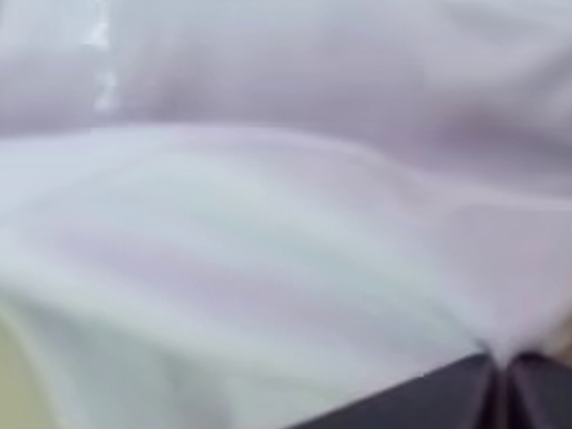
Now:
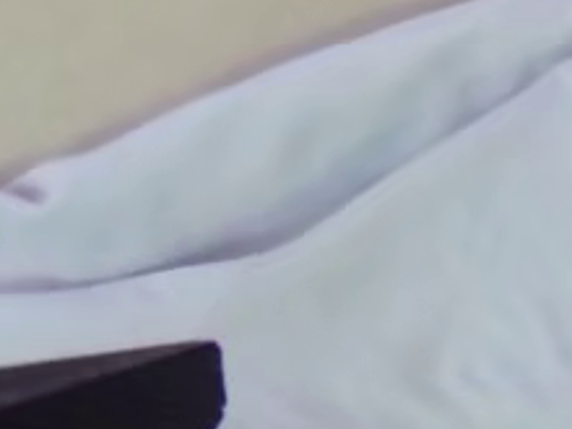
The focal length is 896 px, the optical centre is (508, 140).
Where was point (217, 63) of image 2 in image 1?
out of view
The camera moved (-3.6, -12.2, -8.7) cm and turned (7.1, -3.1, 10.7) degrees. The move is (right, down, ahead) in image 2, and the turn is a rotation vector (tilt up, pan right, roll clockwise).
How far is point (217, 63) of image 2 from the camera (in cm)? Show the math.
Match in image 1: out of view, so can't triangulate
Depth ~ 33.3 cm
